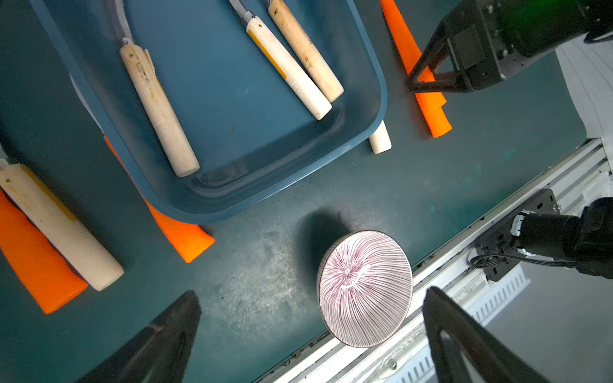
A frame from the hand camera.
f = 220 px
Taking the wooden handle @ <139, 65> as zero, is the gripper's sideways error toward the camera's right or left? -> right
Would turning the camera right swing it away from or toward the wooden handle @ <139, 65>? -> away from
